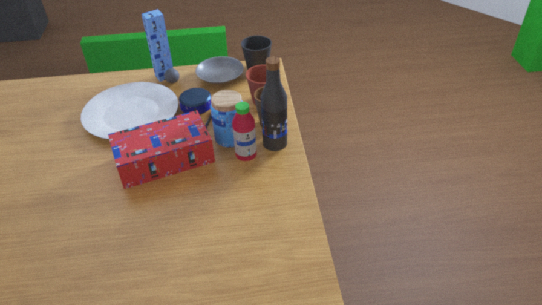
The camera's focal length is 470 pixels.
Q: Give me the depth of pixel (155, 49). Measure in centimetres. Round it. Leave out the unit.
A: 130
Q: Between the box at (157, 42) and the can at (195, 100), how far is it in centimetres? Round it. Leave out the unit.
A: 21
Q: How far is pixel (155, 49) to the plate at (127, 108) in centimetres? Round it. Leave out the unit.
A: 18
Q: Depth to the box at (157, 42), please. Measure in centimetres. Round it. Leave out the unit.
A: 129
